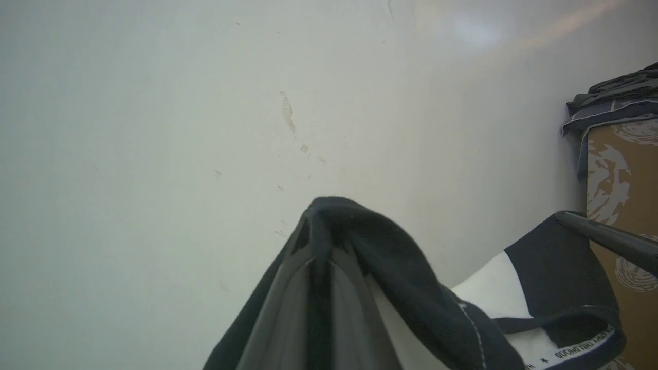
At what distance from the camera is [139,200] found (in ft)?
1.394

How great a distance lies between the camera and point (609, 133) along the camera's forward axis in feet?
2.293

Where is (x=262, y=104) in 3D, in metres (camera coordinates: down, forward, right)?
(-0.146, 0.500, -0.127)

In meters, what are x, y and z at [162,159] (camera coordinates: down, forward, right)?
(-0.034, 0.438, -0.288)

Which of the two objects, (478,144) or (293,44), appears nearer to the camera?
(293,44)

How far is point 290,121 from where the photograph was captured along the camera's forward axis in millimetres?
518

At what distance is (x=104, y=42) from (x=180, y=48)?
118 millimetres

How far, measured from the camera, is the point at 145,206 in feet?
1.406

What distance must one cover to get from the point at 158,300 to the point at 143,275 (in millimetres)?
53

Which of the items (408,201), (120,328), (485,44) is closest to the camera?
(120,328)

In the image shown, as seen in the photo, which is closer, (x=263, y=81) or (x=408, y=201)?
(x=263, y=81)

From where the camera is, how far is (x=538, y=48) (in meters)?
0.802

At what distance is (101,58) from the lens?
40.7cm

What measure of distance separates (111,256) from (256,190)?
0.259 meters

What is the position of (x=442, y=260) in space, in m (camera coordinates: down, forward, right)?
(0.209, 0.642, 0.294)

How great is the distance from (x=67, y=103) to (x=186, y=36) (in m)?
0.222

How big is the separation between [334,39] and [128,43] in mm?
392

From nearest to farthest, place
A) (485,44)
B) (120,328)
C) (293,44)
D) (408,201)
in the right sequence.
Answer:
(120,328) < (293,44) < (408,201) < (485,44)

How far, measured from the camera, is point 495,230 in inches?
27.97

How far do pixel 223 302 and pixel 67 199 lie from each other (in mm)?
310

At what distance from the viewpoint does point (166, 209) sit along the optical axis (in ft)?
1.441

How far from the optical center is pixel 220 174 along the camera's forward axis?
470mm
